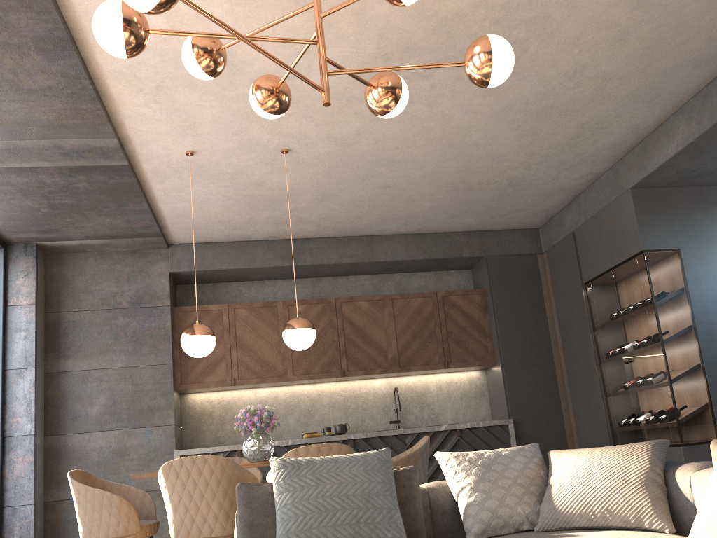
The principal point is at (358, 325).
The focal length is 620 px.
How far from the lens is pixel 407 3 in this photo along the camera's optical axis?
224 cm

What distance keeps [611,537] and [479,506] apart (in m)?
0.53

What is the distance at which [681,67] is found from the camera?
13.5 ft

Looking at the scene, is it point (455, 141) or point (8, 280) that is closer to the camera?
point (455, 141)

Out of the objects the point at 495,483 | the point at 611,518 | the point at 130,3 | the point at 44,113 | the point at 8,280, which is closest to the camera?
the point at 130,3

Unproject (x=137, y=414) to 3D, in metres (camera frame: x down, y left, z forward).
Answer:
(0.86, 2.14, 5.99)

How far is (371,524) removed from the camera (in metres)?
2.36

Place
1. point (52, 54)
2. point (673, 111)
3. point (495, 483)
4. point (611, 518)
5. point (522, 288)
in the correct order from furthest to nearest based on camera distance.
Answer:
point (522, 288), point (673, 111), point (52, 54), point (495, 483), point (611, 518)

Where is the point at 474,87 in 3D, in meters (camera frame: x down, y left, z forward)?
(-1.58, -0.77, 4.11)

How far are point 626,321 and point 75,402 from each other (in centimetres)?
518

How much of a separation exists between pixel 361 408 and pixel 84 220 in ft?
11.0

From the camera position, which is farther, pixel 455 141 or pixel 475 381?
pixel 475 381

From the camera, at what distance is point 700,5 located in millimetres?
3515

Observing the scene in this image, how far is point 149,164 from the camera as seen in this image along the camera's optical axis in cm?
470

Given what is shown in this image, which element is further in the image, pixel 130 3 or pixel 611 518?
pixel 611 518

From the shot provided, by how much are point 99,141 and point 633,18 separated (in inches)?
136

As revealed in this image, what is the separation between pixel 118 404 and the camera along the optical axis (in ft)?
19.6

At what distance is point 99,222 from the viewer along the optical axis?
5553mm

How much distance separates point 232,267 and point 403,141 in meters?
2.50

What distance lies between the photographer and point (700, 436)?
194 inches

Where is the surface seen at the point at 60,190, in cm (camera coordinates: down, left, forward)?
(-107, 234, 486)

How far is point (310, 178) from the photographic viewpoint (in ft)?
17.1

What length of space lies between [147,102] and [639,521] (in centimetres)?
359
